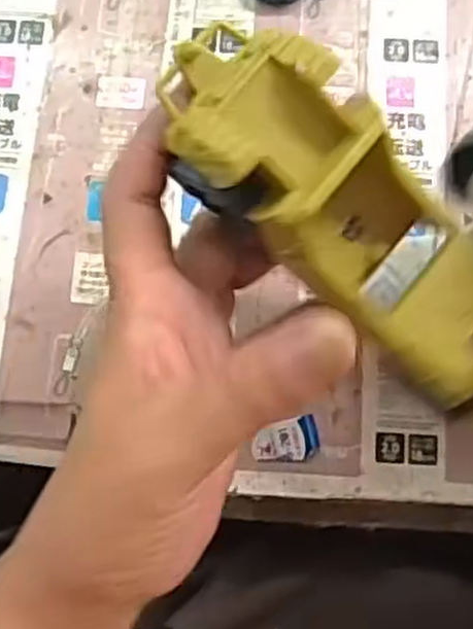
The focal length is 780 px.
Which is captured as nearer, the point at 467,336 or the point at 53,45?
the point at 467,336

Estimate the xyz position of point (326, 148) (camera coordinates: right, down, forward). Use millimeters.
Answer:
(29, -54, 247)

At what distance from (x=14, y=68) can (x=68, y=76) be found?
28 mm

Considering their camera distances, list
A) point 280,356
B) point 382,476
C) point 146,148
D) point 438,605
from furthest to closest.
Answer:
point 438,605 > point 382,476 > point 146,148 > point 280,356

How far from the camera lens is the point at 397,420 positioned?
352mm

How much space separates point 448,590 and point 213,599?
4.55 inches

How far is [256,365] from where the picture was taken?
219 millimetres

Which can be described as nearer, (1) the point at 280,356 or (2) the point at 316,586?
(1) the point at 280,356

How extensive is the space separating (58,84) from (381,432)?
22.7 cm

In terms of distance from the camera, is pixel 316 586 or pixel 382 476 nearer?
pixel 382 476

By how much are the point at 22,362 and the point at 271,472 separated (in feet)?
0.404

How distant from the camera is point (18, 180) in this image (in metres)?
0.372

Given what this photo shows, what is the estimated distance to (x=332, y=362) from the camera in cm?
21.4

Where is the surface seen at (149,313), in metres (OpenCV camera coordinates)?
(-0.027, -0.001, 0.248)

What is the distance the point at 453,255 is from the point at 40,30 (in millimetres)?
240

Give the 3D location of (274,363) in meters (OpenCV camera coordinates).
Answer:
(0.011, 0.013, 0.218)

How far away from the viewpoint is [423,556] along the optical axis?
39.7 cm

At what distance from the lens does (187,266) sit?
28.2 centimetres

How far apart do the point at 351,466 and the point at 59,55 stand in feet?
0.794

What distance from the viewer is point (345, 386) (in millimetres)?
353

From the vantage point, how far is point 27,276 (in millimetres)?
365

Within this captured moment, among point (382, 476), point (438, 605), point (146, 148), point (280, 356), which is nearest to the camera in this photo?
point (280, 356)

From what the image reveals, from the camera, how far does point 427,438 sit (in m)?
0.351
